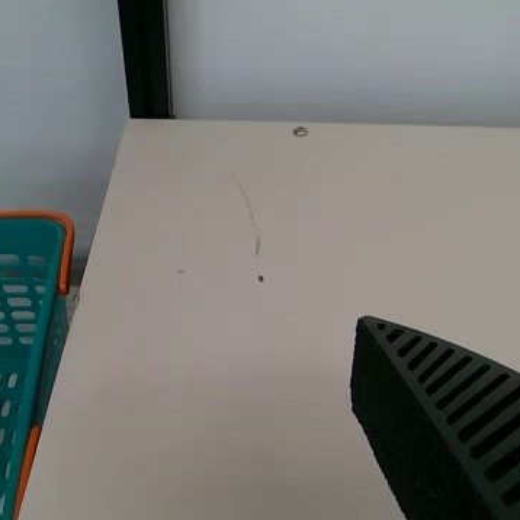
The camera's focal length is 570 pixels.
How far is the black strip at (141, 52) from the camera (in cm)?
51.8
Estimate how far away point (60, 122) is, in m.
0.620
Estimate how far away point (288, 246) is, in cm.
43.6
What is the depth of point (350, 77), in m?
0.569
